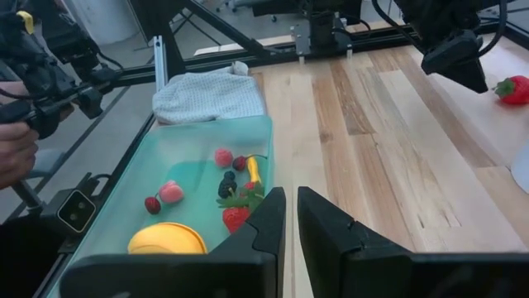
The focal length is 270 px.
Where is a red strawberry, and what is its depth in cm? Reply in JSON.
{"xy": [511, 88], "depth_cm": 38.7}
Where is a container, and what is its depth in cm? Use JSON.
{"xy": [175, 152], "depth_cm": 42.1}
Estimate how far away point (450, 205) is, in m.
0.298
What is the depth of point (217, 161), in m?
0.398
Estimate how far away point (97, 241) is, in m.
0.284
